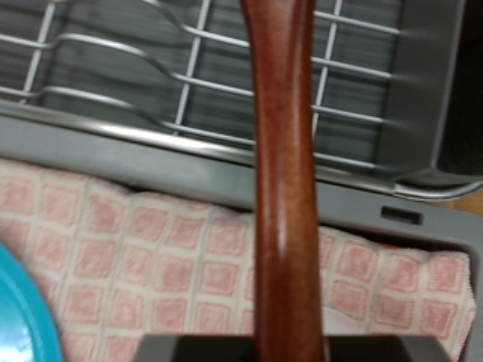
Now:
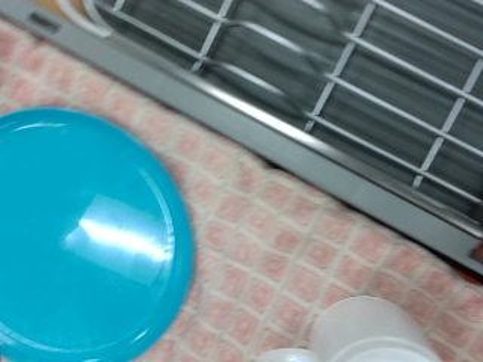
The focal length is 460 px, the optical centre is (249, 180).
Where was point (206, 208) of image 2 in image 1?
[61, 272]
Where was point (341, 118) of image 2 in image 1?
[206, 124]
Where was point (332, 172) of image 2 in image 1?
[204, 170]
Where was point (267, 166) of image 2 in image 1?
[128, 192]
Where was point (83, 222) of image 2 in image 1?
out of view
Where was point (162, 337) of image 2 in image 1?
out of view
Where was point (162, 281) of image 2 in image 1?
out of view
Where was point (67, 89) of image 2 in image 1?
out of view
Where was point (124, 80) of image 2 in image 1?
out of view
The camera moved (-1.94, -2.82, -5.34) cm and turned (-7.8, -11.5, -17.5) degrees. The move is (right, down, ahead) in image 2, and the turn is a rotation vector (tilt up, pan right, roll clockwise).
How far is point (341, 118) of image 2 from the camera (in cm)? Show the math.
In image 1: (206, 124)
Lens distortion: small
With the camera's turn undone = (206, 124) rotated by (7.8, 11.5, 17.5) degrees = (327, 63)
Shift in y = 63 - 118 = -55 px
Pixels from centre = 63 - 180 = -117 px
Depth = (focal length · move down - pixels from centre · move ahead) / shift = (460 · (-2.82) - (-117) · (-5.34)) / (-55) = (-1297.2 - 624.78) / (-55) = -1921.98 / (-55) = 34.9 cm
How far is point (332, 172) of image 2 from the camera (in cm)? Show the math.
In image 1: (204, 170)
Lens distortion: small
With the camera's turn undone = (204, 170) rotated by (7.8, 11.5, 17.5) degrees = (310, 108)
Shift in y = 108 - 172 = -64 px
Pixels from centre = 108 - 180 = -72 px
Depth = (focal length · move down - pixels from centre · move ahead) / shift = (460 · (-2.82) - (-72) · (-5.34)) / (-64) = (-1297.2 - 384.48) / (-64) = -1681.68 / (-64) = 26.3 cm
